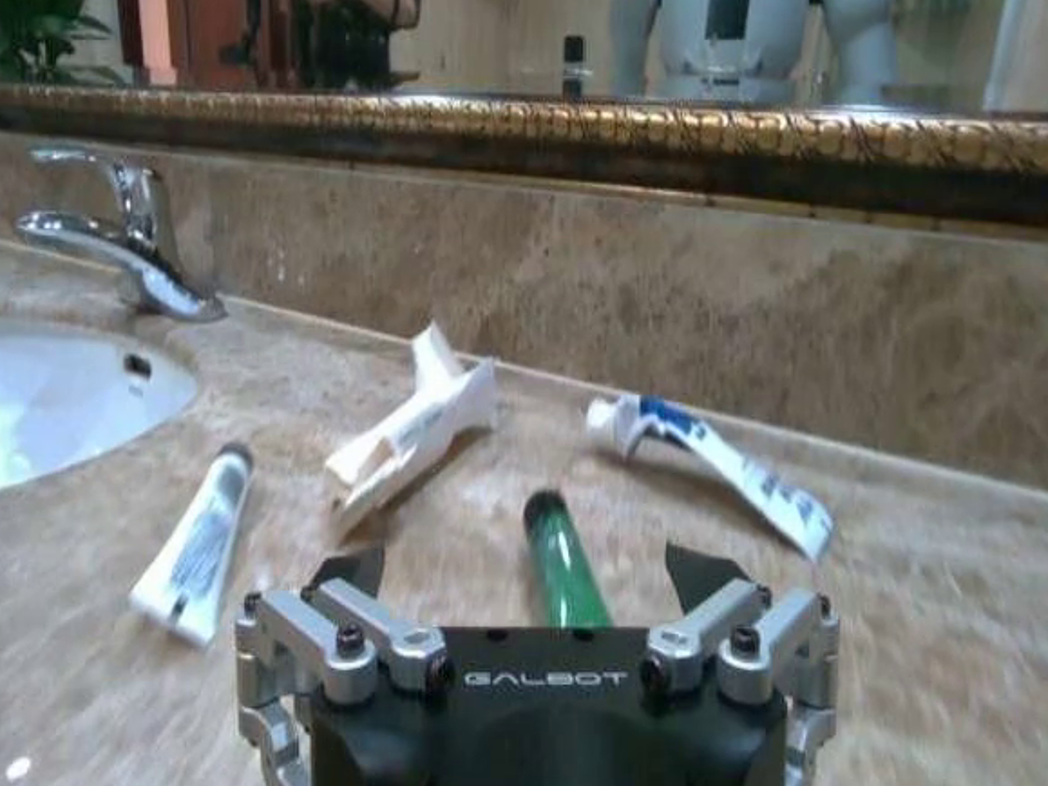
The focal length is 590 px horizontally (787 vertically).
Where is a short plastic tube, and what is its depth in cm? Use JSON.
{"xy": [563, 576], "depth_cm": 25.4}
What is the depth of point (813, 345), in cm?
43.2
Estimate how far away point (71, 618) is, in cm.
24.7
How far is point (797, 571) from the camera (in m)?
0.307
